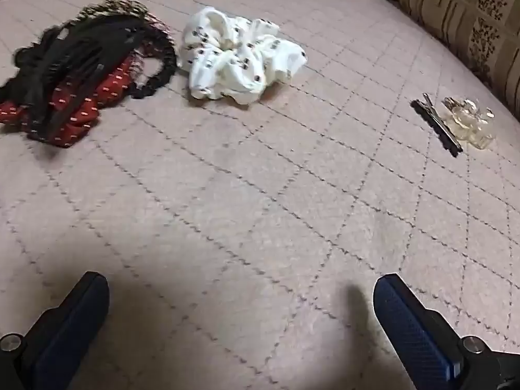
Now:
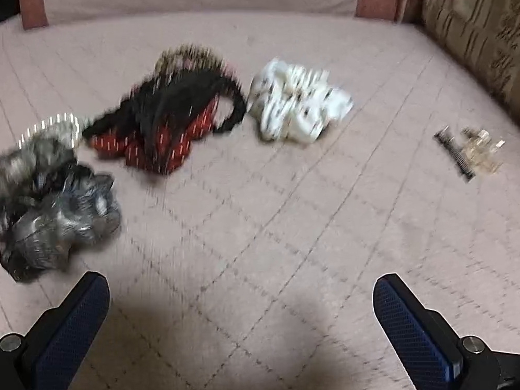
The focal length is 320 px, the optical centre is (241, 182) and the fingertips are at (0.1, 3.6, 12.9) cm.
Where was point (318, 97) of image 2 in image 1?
[262, 48]
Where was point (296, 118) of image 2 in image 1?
[233, 71]
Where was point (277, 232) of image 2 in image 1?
[196, 219]
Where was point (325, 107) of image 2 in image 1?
[270, 59]
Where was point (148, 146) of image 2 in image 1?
[41, 108]
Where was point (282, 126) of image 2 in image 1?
[215, 81]
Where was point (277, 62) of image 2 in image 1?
[214, 10]
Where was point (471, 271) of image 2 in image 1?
[465, 266]
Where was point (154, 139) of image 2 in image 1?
[46, 98]
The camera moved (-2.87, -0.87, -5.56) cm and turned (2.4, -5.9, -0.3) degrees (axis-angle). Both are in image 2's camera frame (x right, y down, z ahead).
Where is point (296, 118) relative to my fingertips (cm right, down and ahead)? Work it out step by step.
Match in image 1: (233, 71)
Lens distortion: small
Corrected for the turn = (233, 71) rotated by (-2.4, 5.9, 0.3) degrees = (266, 86)
Shift in y = 86 - 118 = -32 px
Pixels from centre = 86 - 182 = -96 px
Depth = (focal length * move down - pixels from centre * move ahead) / shift = (320 * (-0.87) - (-96) * (-5.56)) / (-32) = (-278.4 - 533.76) / (-32) = -812.16 / (-32) = 25.4 cm
Right of the camera ~ 4.5 cm
Down from the camera ~ -5.2 cm
From the fingertips = (right, down, depth) - fingertips = (4.5, -5.2, 25.4) - (0.1, 3.6, 12.9) = (4.4, -8.8, 12.5) cm
Between the fingers? no
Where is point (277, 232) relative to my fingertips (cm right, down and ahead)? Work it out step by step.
Match in image 1: (196, 219)
Lens distortion: small
Corrected for the turn = (196, 219) rotated by (-2.4, 5.9, 0.3) degrees = (229, 232)
Shift in x = 229 - 277 = -48 px
Pixels from centre = 229 - 241 = -12 px
Depth = (focal length * move right - pixels from centre * move ahead) / shift = (320 * (-2.87) - (-12) * (-5.56)) / (-48) = (-918.4 - 66.72) / (-48) = -985.12 / (-48) = 20.5 cm
Right of the camera = (x - centre x) * depth / focal length = (277 - 241) * 20.5 / 320 = 2.3 cm
Down from the camera = (y - centre y) * depth / focal length = (232 - 182) * 20.5 / 320 = 3.2 cm
From the fingertips = (right, down, depth) - fingertips = (2.3, 3.2, 20.5) - (0.1, 3.6, 12.9) = (2.2, -0.4, 7.6) cm
Between the fingers? no
